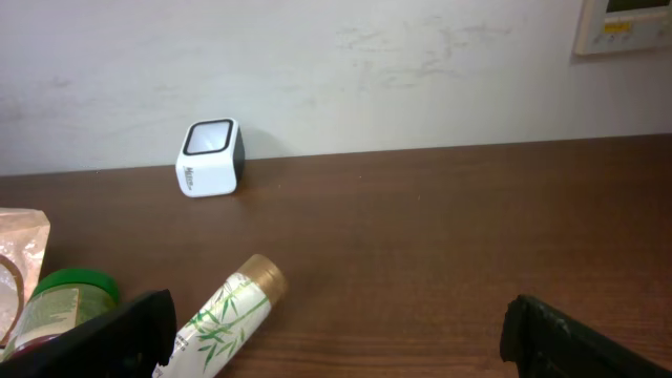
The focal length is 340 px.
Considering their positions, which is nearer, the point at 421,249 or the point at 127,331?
the point at 127,331

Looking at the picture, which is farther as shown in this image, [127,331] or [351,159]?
[351,159]

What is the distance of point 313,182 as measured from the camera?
0.55 meters

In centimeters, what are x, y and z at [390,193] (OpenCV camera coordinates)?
(8.2, 0.8, 49.2)

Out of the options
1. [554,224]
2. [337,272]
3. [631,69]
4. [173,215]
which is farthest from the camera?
[631,69]

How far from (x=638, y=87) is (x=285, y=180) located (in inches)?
23.49

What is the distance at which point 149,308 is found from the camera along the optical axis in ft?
0.28

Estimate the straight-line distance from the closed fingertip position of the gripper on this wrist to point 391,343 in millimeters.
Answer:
213

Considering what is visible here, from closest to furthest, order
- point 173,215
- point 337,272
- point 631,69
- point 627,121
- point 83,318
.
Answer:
point 83,318, point 337,272, point 173,215, point 631,69, point 627,121

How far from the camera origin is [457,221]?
16.43 inches

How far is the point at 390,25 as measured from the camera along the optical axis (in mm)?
529

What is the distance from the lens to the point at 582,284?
313 millimetres

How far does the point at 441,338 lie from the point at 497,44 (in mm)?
463

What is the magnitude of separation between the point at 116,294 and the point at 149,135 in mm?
419

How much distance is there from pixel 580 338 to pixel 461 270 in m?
0.29

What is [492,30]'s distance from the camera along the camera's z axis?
0.52 metres

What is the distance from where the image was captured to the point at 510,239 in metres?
0.38

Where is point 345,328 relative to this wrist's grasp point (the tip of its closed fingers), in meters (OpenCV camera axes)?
(0.011, 0.088, 0.203)

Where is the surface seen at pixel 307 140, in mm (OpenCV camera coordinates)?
(-48, -88, 630)

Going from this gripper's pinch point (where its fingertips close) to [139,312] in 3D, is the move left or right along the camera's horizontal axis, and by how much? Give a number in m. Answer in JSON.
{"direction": "left", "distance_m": 0.046}

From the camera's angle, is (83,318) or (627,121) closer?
(83,318)

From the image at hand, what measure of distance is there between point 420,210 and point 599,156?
31.9cm

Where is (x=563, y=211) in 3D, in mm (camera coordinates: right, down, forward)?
(281, 29, 413)

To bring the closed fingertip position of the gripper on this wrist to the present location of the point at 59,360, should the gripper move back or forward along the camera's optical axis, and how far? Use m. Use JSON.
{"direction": "back", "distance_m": 0.035}

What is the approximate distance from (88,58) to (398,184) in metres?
0.57

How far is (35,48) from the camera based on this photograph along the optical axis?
58.5 centimetres

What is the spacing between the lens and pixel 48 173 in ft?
2.30
